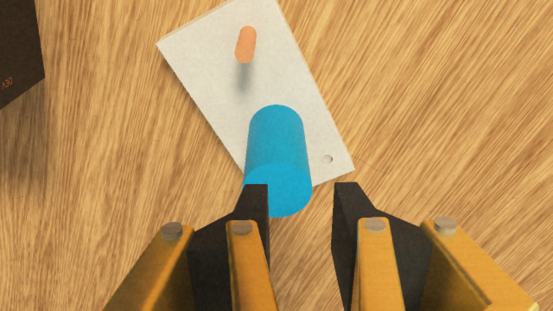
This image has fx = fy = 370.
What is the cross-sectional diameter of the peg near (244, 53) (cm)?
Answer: About 0.9 cm
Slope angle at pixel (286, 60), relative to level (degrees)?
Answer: About 0°
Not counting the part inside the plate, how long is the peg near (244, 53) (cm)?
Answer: About 3.2 cm
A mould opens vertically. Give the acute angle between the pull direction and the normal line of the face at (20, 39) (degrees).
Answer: About 90°
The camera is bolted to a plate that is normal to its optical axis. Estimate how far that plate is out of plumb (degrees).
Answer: About 57°
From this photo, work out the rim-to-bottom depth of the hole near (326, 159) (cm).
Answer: About 0.3 cm
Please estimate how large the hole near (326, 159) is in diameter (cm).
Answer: About 0.8 cm
